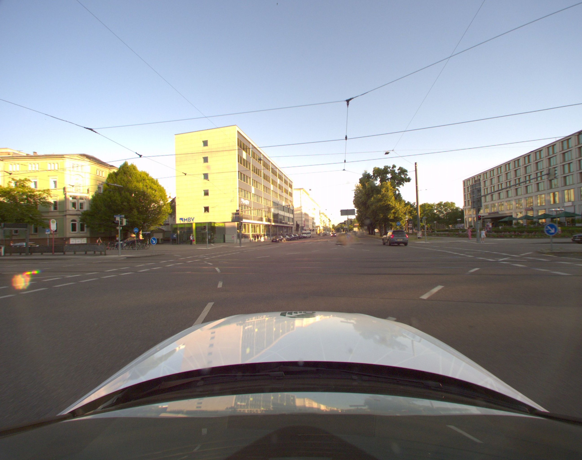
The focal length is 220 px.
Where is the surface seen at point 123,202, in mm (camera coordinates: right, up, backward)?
(-29015, 4354, -36768)

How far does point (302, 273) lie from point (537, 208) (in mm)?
87571

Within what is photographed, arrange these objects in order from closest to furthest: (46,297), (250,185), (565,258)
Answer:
(46,297)
(565,258)
(250,185)

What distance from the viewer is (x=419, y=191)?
113ft

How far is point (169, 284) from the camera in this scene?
22.3ft

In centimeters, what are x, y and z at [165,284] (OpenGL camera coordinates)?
(-403, -171, -676)

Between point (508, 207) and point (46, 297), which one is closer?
point (46, 297)

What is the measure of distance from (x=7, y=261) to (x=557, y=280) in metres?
32.3

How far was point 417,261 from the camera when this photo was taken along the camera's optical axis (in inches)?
396

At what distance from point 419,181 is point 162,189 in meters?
48.6

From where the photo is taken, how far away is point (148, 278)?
313 inches

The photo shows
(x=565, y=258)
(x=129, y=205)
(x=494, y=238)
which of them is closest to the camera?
(x=565, y=258)

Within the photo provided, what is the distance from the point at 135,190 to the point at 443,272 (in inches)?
1866

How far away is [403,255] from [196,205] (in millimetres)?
41397

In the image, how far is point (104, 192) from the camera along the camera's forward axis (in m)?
35.9

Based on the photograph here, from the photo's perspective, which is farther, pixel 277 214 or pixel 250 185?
pixel 277 214

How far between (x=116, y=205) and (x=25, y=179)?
1862 centimetres

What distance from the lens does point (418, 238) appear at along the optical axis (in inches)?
1381

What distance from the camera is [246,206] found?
46.6 m

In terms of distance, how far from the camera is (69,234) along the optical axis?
124ft

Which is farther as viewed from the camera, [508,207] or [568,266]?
[508,207]

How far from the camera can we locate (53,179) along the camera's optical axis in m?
38.7

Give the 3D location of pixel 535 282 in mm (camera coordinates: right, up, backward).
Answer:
(6256, -1374, -5666)
